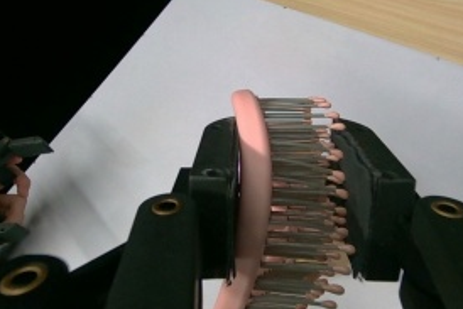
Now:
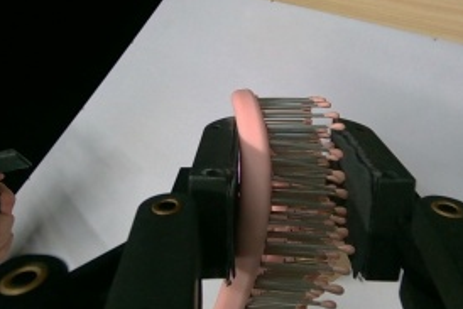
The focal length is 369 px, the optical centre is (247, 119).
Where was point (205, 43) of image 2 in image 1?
[216, 43]
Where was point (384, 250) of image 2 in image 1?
on the gripper
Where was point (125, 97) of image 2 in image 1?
[135, 89]
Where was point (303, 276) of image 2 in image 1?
moved
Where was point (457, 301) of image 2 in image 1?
on the gripper
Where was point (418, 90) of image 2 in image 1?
[420, 105]
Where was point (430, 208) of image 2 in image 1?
on the gripper
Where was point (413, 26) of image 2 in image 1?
[417, 43]
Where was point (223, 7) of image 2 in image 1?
[236, 9]
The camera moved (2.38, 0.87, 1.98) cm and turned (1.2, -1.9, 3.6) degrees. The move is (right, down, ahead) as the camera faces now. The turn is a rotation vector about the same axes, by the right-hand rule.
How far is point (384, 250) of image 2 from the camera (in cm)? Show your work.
In image 1: it moves with the camera, so can't triangulate
Estimated depth ≈ 7.7 cm
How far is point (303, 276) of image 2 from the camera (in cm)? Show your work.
In image 1: it moved, so can't triangulate
Estimated depth ≈ 8.9 cm
